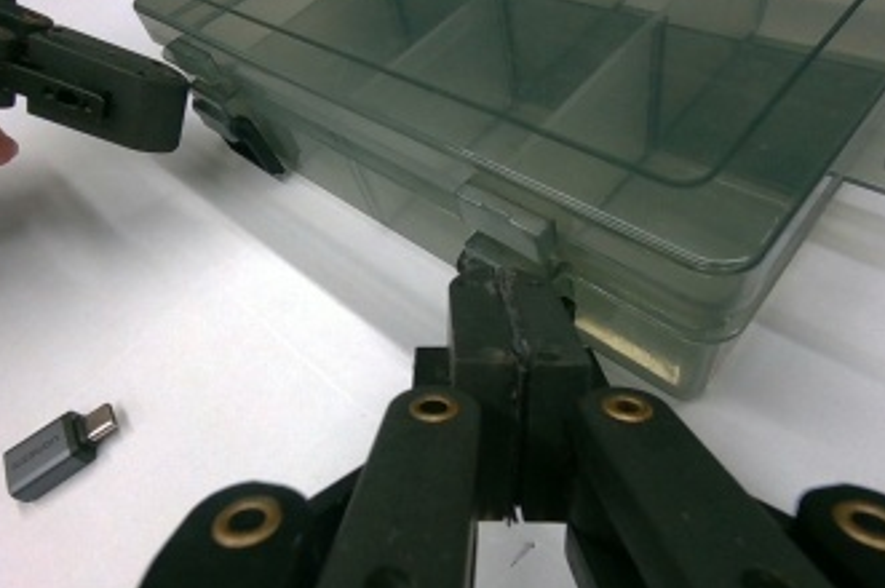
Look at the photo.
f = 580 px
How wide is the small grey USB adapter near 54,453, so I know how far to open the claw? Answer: ~1.3 centimeters.
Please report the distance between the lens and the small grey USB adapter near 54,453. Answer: ~14.0 centimeters.
